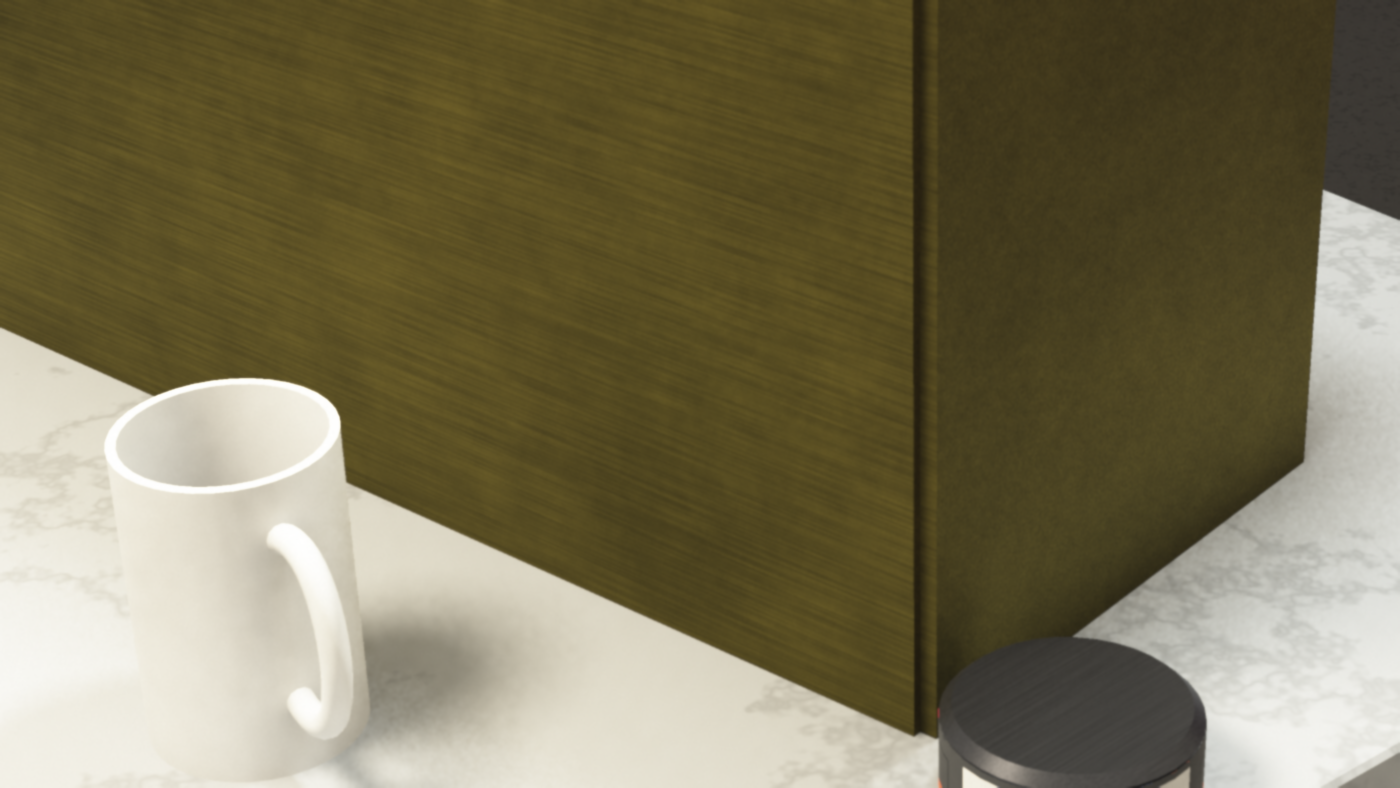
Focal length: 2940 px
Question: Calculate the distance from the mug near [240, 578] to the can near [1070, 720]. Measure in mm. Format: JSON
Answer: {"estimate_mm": 267}

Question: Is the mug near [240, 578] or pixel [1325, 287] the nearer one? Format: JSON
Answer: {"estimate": "mug near [240, 578]"}

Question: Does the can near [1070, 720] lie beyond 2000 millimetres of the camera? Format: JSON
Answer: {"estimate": false}

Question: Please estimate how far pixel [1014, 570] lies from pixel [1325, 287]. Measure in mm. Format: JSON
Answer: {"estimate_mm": 339}

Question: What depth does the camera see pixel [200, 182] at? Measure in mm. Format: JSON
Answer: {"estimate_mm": 1136}

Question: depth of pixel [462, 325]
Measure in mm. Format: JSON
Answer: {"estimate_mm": 1061}

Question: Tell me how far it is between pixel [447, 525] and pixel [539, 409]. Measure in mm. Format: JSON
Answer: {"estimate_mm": 87}

